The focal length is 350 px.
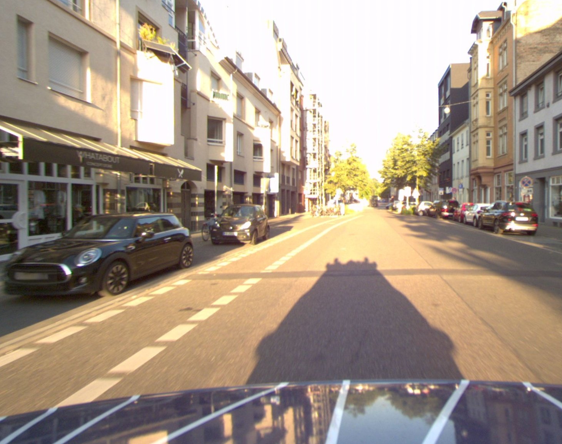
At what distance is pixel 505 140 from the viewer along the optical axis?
82.6 feet

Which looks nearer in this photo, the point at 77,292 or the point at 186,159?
the point at 77,292

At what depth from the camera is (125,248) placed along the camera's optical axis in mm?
7402

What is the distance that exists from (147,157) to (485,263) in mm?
13096

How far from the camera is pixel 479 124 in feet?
91.3

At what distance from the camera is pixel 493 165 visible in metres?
27.4

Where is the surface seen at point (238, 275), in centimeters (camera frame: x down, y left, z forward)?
(127, 91, 882)

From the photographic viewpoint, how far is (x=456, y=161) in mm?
40613

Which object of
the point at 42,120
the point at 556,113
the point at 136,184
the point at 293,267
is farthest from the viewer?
the point at 556,113

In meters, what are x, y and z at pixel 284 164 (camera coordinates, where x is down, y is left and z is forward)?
(-6.16, -0.73, 38.18)

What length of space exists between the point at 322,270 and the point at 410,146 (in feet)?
115

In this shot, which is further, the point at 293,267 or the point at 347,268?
the point at 293,267

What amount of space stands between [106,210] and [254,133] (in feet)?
55.1

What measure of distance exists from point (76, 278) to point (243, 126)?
21.1 metres

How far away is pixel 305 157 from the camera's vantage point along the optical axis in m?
49.0

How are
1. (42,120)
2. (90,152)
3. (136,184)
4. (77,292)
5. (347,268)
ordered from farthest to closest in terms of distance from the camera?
(136,184) > (90,152) > (42,120) > (347,268) > (77,292)

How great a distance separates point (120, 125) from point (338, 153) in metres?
39.9

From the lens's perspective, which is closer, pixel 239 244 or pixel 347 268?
pixel 347 268

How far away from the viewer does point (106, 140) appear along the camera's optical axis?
1353 centimetres

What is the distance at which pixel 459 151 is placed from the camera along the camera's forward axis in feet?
128

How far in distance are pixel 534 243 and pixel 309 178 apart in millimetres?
37437

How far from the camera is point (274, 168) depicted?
112 feet

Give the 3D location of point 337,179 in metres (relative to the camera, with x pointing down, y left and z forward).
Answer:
(-4.83, -6.86, 39.72)
